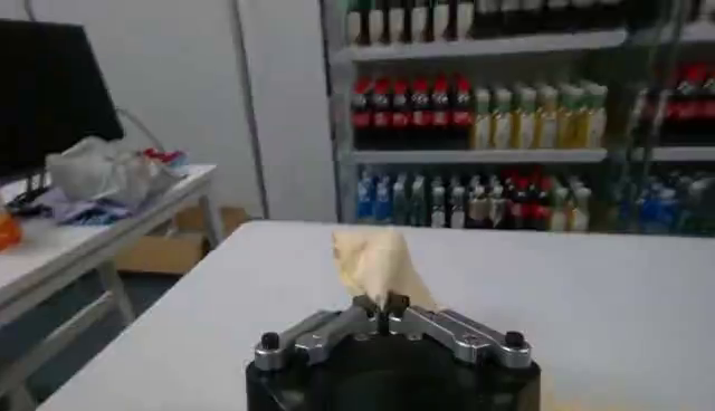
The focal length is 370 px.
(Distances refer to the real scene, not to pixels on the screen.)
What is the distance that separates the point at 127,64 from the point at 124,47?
0.089m

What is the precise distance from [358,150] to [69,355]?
1501 millimetres

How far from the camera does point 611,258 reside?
0.533 meters

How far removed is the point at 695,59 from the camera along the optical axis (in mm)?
1321

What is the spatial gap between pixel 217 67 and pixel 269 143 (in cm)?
49.0

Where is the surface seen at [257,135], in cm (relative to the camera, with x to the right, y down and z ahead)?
(-57.6, -42.5, 210.1)

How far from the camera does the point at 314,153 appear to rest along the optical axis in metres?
2.074

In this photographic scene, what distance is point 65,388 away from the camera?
1.229 ft

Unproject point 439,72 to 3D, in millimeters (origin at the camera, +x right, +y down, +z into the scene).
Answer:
(336, -573, 1526)

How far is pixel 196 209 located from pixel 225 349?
2074 millimetres

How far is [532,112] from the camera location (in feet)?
4.127

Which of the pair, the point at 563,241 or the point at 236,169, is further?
the point at 236,169

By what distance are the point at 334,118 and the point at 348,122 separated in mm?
122

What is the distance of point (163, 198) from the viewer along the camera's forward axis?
90.2cm

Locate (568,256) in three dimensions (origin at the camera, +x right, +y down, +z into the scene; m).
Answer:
(0.310, 0.068, 0.543)

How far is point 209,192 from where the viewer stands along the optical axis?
3.622 feet

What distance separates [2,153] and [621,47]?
1683 millimetres

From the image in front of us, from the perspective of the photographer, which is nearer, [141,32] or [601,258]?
[601,258]

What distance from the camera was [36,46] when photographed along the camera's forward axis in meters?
0.891

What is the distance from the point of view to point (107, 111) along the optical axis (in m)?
1.110

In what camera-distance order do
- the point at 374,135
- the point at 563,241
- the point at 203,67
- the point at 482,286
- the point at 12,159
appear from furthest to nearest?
the point at 203,67 > the point at 374,135 > the point at 12,159 > the point at 563,241 > the point at 482,286

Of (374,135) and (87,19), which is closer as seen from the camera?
(374,135)

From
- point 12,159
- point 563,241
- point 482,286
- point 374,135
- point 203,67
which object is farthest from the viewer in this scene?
point 203,67
